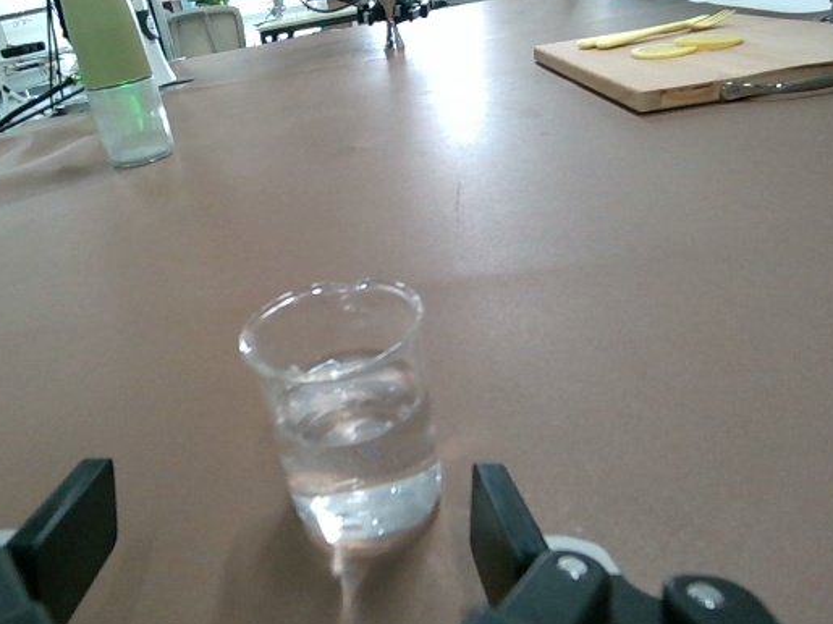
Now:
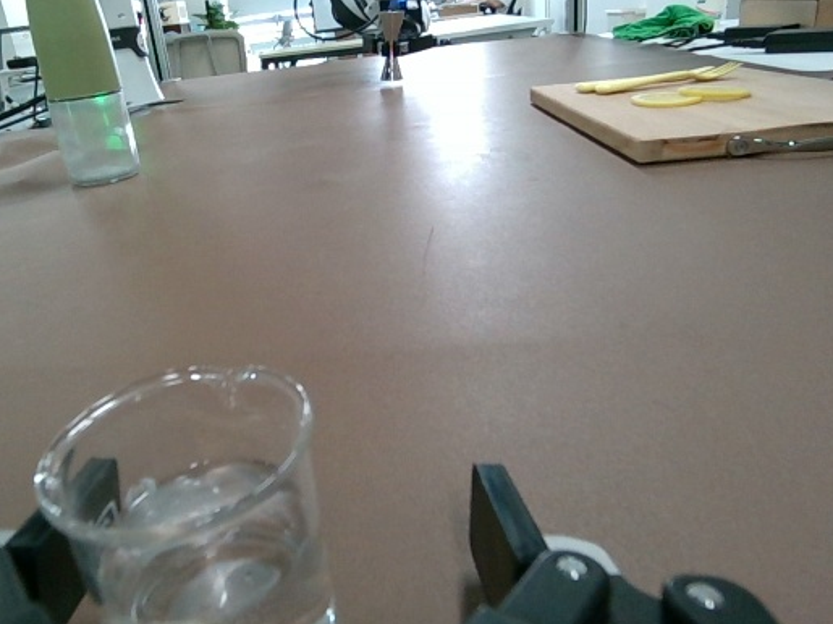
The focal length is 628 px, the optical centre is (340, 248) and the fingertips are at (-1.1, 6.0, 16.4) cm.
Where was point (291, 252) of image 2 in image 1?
[334, 212]
